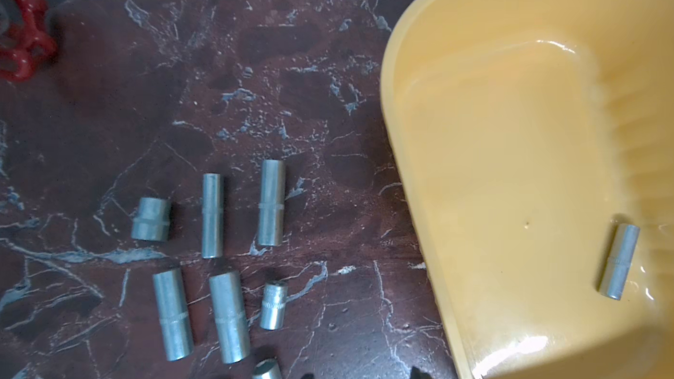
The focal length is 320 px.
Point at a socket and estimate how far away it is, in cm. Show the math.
Pixel: (619, 260)
Endpoints: (608, 297), (628, 223)
Apparent size = sqrt((628 - 608)^2 + (297 - 223)^2) = 77 px
Actual size ≈ 4.5 cm
Depth = focal length * actual size / apparent size = 320 * 4.5 / 77 = 18.7 cm
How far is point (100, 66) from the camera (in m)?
0.198
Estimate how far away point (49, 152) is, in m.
0.195
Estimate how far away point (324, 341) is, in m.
0.203
